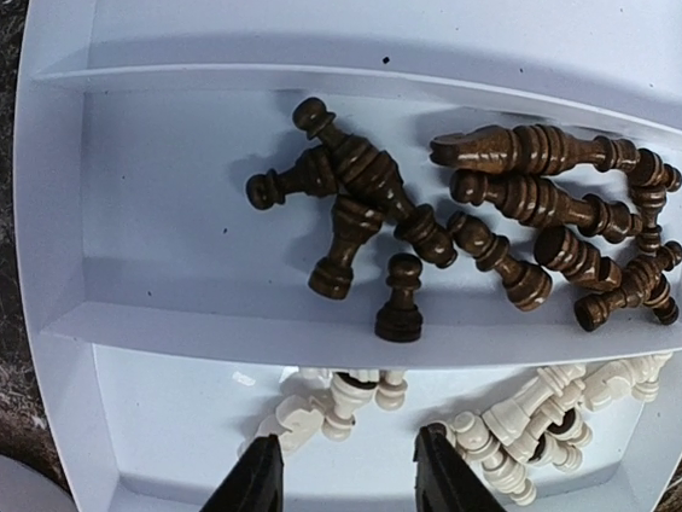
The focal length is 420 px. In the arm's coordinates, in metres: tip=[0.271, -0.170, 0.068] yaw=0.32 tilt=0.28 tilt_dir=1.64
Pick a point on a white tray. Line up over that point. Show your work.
White tray: pixel (468, 41)
Where the gripper would land: (339, 374)
Offset right in the image: about 0.048 m
Offset up in the image: about 0.112 m
Image right, in the arm's axes = (cos(yaw), sin(yaw)) = (cos(0.32), sin(0.32)) = (0.949, 0.315)
Image up, in the arm's axes = (-sin(yaw), cos(yaw)) = (-0.315, 0.949)
Move = offset right * image right + offset up * image up = 0.048 * (0.949, 0.315) + 0.112 * (-0.315, 0.949) = (0.010, 0.121) m
Target = tip + move = (0.271, -0.170) + (0.010, 0.121) = (0.281, -0.049) m
Length of the move = sqrt(0.010^2 + 0.121^2) = 0.121 m
Lined up before the move (within 0.02 m)? 0.121 >= 0.02, so no
